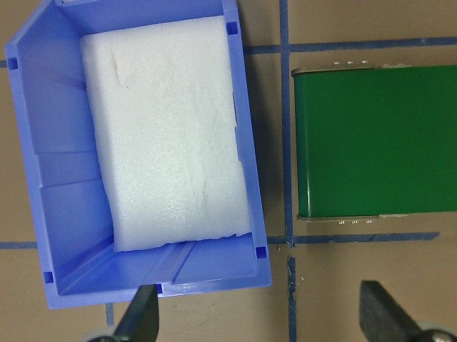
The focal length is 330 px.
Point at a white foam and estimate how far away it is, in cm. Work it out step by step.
Position in the image: (159, 78)
Opposite edges: (151, 25), (181, 240)
Size in pixels = √((181 − 151)² + (240 − 25)²) = 217 px
Real size ≈ 25.0 cm
Distance from the camera = focal length × real size / size in pixels = 330 × 25.0 / 217 = 38.0 cm
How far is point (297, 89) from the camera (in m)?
0.339
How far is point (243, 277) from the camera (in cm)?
28.4
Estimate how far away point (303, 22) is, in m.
0.395
